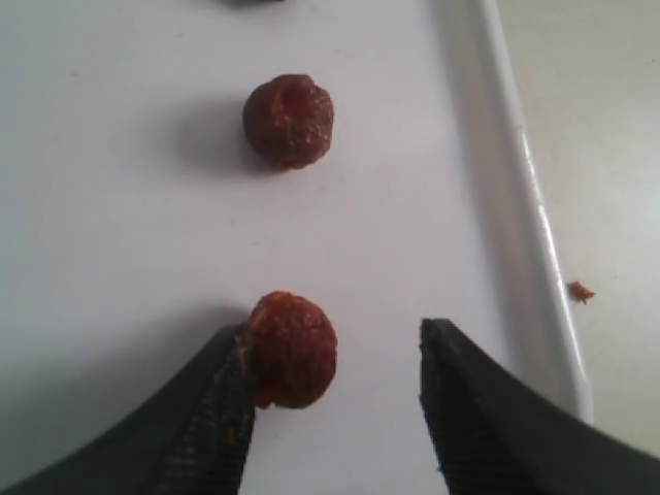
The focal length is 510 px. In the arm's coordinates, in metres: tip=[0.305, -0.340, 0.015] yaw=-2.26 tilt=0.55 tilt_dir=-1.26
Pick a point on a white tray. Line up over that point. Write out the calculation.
White tray: pixel (147, 232)
Spot straight below the gripper: (329, 355)
Gap right in the picture ~ -0.043 m
Gap up in the picture ~ 0.030 m
Picture right, in the arm's axes = (cos(yaw), sin(yaw)) = (cos(-2.26), sin(-2.26)) = (-0.636, -0.772)
Picture up, in the arm's axes = (-sin(yaw), cos(yaw)) = (0.772, -0.636)
Move = gap right * picture right + gap up * picture up = -0.043 * (-0.636, -0.772) + 0.030 * (0.772, -0.636) = (0.051, 0.014) m
Target = tip + move = (0.305, -0.340) + (0.051, 0.014) = (0.356, -0.326) m
Distance to move = sqrt(0.051**2 + 0.014**2) = 0.053 m
Lined up to begin with (within 0.02 m)? 0.053 >= 0.02, so no
